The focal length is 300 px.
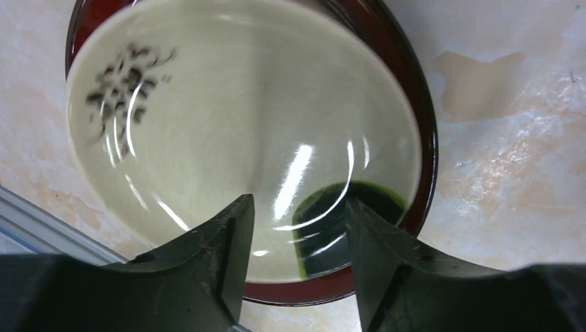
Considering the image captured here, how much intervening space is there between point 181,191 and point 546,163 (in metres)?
0.18

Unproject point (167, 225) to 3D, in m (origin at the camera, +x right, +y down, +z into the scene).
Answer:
(-0.080, 0.037, 0.183)

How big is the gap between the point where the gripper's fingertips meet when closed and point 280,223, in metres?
0.03

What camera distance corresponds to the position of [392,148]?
12.9cm

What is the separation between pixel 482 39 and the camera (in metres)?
0.12

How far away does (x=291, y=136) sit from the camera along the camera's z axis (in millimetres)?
150

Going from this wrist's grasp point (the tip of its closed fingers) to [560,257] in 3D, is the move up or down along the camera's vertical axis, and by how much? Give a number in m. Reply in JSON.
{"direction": "down", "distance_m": 0.025}

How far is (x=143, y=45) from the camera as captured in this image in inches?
5.44

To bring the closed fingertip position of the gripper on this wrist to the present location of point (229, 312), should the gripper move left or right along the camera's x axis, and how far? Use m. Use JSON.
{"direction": "left", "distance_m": 0.022}

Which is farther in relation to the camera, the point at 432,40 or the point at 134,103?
the point at 134,103

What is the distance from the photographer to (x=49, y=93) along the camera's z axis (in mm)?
210

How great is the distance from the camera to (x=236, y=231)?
10.5 centimetres

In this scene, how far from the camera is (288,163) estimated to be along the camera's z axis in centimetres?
15.7

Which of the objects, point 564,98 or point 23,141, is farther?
point 23,141

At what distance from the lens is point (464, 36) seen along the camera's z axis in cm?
11.7

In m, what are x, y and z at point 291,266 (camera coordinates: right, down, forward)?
(-0.004, 0.058, 0.173)

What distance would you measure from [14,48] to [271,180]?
0.665ft

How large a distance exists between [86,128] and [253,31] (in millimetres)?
103

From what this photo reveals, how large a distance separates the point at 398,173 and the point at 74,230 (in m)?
0.30

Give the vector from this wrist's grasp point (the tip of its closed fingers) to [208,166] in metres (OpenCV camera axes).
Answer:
(-0.051, -0.019, 0.022)

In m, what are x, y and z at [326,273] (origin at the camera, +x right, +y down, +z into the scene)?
(0.016, 0.060, 0.167)

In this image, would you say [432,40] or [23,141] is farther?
[23,141]

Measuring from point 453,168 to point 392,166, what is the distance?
0.108 feet

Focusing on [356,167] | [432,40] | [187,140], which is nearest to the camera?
[432,40]

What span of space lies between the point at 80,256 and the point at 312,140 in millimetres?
290

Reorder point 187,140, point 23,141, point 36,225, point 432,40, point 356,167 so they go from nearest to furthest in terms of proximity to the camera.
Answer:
point 432,40, point 356,167, point 187,140, point 23,141, point 36,225

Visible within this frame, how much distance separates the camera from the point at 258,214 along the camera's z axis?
173 mm
